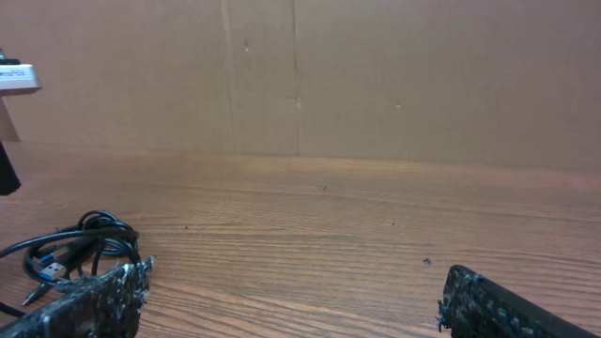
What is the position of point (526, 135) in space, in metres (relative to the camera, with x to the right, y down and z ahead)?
(0.403, -0.056, 0.533)

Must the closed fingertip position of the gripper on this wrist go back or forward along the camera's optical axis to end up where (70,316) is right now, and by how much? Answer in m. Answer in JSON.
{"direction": "back", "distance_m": 0.031}

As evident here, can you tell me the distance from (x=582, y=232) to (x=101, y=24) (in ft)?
3.037

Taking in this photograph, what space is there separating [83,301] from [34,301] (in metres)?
0.380

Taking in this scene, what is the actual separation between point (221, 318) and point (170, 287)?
0.259ft

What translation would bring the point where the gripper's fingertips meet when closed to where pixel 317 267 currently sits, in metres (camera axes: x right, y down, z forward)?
(0.024, 0.082, 0.263)

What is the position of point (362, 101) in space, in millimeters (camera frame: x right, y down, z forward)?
(124, -125, 583)

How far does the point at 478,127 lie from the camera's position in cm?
54.8

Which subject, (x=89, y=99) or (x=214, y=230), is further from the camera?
(x=89, y=99)

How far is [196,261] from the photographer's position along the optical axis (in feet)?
1.238

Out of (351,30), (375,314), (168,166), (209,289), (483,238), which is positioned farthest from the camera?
(168,166)

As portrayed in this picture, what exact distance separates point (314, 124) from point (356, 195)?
0.197 m

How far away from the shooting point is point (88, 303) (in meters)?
0.069

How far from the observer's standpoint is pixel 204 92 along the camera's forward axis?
66.1cm

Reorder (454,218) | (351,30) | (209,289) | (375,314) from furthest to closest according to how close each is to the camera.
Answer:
1. (351,30)
2. (454,218)
3. (209,289)
4. (375,314)

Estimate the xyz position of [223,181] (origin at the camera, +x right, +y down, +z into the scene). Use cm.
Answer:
(-13.8, 2.7, 56.7)

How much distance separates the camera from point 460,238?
38.7cm

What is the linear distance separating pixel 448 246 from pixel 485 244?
4.5 centimetres

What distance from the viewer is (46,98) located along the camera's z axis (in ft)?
2.556

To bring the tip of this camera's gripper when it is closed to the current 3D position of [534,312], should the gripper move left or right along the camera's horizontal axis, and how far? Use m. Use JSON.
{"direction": "right", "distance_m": 0.051}

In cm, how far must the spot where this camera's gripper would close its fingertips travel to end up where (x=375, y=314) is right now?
24.0

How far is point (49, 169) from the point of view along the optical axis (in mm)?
672

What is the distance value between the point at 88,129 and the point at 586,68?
1043mm

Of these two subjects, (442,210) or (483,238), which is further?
(442,210)

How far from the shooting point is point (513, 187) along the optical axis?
490mm

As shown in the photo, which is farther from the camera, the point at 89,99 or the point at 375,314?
the point at 89,99

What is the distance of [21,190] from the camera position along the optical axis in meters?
0.582
